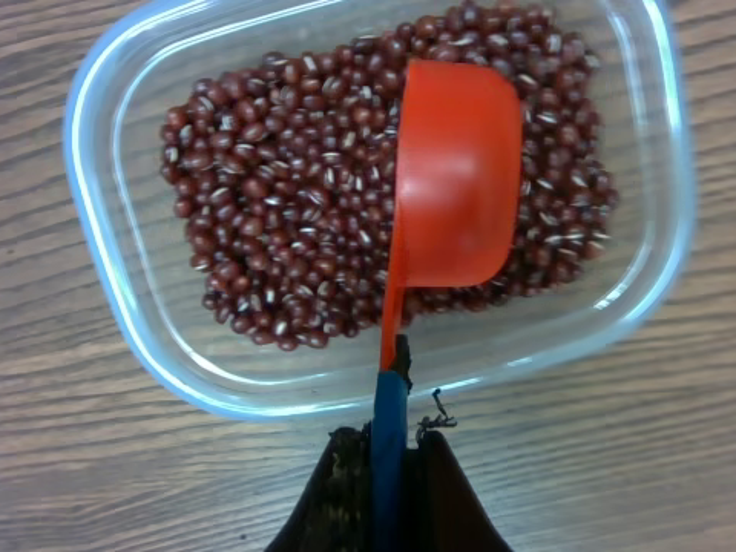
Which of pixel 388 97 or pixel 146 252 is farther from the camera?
pixel 146 252

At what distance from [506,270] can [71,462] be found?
210mm

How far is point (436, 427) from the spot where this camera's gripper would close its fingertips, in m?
0.128

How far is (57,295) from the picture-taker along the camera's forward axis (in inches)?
8.61

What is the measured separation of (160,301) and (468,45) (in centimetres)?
15.7

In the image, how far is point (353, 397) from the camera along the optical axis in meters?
0.217

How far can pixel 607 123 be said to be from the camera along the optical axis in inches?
7.44

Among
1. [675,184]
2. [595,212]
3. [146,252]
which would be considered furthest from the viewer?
[146,252]

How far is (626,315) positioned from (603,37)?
0.111 metres

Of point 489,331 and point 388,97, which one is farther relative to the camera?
point 489,331

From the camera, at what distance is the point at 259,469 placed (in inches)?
8.94

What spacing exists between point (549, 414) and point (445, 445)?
0.492ft

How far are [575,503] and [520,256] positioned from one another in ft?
0.432

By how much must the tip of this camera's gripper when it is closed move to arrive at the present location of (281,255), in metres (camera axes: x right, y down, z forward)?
(-0.036, -0.041, 0.075)

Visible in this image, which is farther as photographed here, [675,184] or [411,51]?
[675,184]

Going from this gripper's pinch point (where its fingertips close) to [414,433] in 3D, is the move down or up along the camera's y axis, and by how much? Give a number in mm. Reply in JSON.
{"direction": "down", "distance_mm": 35}

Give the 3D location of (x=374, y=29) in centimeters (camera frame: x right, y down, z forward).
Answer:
(0.3, -9.3, 18.8)

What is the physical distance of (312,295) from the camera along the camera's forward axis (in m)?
0.173

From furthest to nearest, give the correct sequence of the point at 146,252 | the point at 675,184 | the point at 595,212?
the point at 146,252 > the point at 675,184 > the point at 595,212

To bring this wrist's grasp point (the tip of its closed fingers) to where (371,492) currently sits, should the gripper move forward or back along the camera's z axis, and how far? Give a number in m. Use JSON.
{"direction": "back", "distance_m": 0.019}

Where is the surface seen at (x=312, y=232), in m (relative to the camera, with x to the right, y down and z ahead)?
(-0.018, -0.015, 0.171)

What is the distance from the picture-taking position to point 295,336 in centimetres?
17.1

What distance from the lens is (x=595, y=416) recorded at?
21.1 centimetres

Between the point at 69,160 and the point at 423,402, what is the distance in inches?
6.87

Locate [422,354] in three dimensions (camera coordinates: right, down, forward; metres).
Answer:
(0.024, 0.034, 0.211)

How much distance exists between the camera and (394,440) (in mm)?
81

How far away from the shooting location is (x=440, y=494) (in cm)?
6.7
